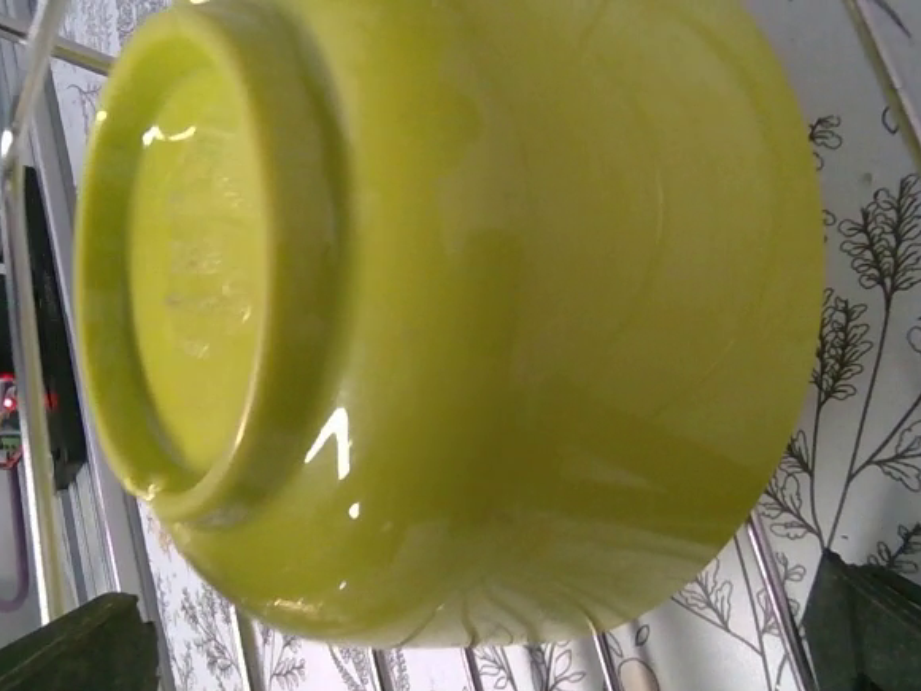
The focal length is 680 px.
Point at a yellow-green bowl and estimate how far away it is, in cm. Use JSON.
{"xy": [451, 231], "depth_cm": 6.1}
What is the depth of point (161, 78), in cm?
8.2
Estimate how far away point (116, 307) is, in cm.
9.9
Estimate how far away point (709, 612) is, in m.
0.117
